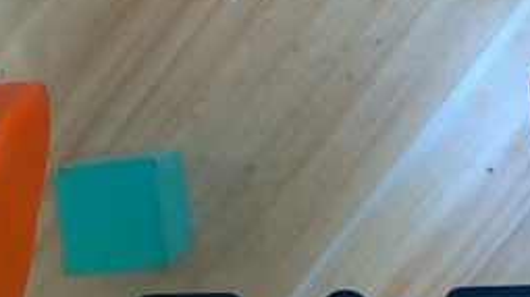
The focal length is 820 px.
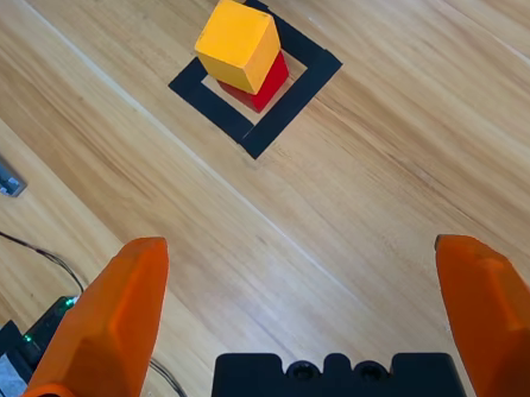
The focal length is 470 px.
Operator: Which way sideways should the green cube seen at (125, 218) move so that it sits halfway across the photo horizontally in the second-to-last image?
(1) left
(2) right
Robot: 2
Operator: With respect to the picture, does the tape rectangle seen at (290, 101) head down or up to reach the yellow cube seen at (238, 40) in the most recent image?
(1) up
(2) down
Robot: 1
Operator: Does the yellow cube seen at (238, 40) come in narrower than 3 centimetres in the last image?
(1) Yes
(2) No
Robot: 2
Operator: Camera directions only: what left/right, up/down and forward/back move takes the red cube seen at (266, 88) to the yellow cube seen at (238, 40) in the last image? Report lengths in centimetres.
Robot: Left: 1.6 centimetres / up: 1.6 centimetres / back: 5.1 centimetres.
